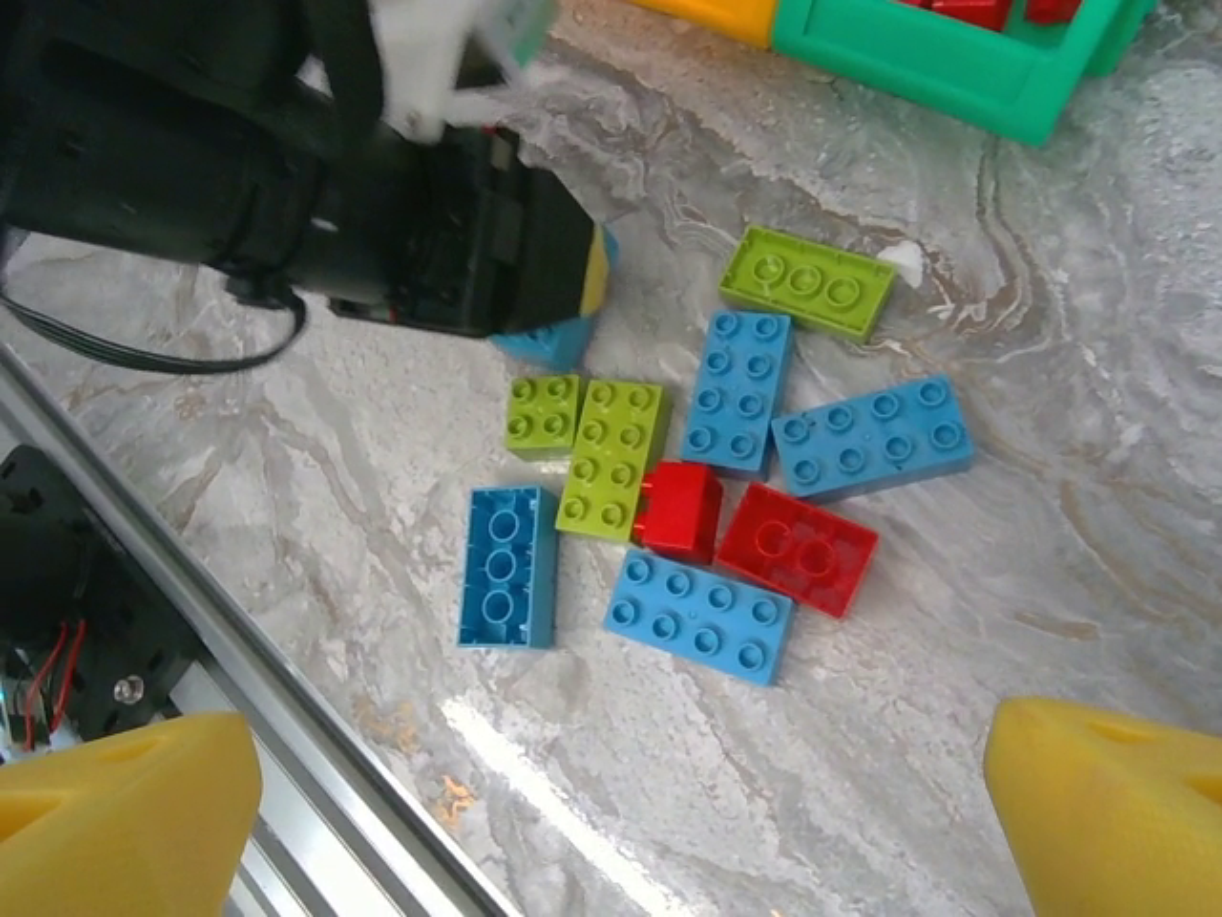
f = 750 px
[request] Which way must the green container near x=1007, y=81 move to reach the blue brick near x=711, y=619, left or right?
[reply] left
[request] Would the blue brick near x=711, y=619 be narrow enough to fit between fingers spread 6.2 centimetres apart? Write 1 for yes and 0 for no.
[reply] 1
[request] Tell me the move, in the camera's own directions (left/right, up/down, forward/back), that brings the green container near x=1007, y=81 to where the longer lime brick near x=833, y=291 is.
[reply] 5.4 centimetres to the left, 6.9 centimetres down, 3.2 centimetres forward
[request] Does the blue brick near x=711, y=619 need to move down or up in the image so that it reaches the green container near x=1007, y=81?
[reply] up
